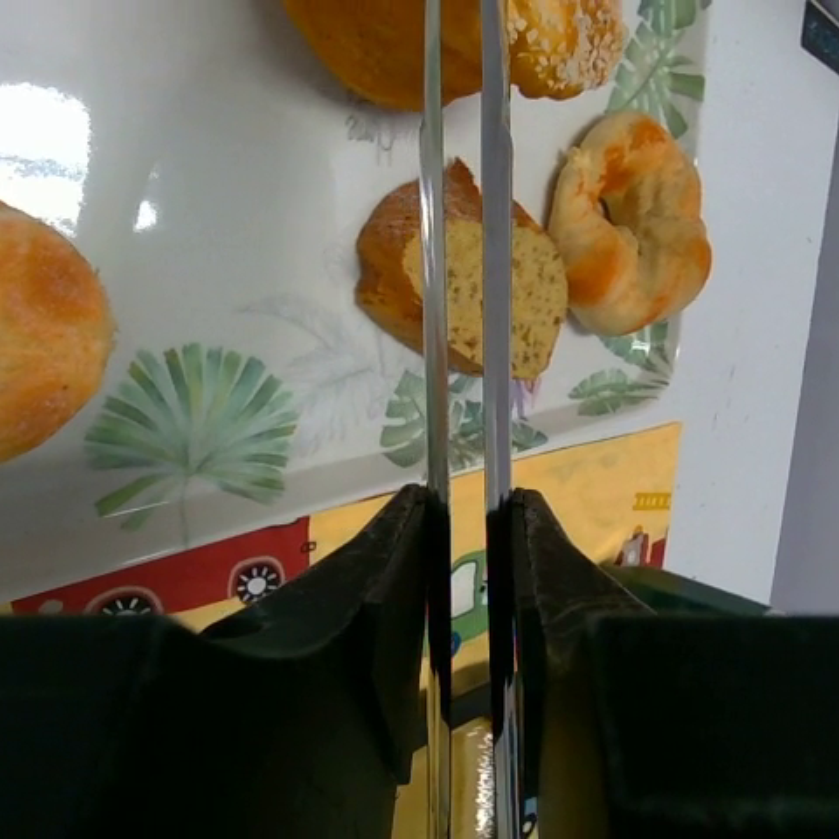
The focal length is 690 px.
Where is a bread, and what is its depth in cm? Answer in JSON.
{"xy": [30, 310], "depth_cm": 15.9}
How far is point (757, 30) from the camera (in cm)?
47.4
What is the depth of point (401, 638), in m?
0.069
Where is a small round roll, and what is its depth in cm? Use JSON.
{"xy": [628, 235], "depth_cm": 34.8}
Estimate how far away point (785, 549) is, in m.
0.773
